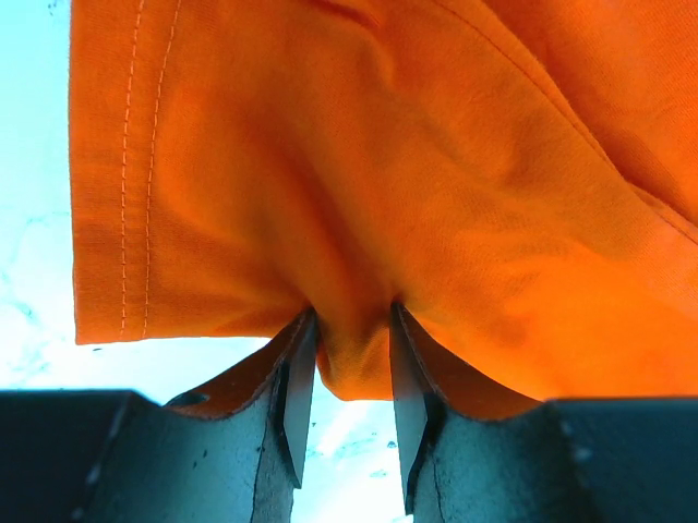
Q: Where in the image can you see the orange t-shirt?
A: column 360, row 165
